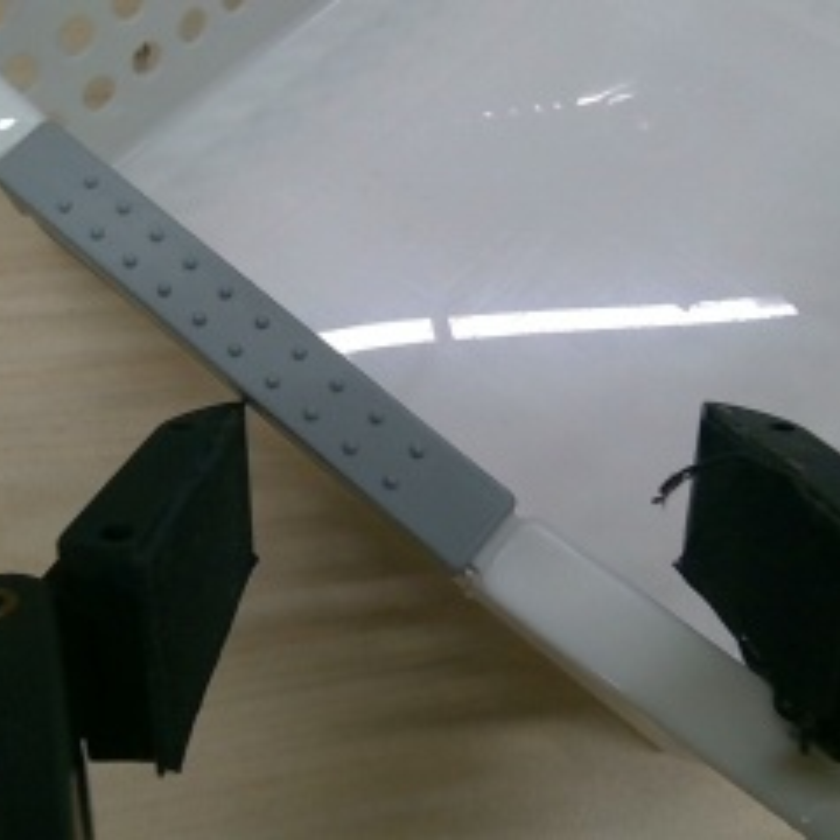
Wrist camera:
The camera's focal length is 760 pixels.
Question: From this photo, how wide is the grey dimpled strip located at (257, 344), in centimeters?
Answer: 1.1 centimeters

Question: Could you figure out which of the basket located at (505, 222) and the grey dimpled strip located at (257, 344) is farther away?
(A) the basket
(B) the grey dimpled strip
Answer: A

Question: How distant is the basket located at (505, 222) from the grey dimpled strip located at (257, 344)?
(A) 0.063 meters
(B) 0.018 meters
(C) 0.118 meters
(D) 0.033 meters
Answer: C

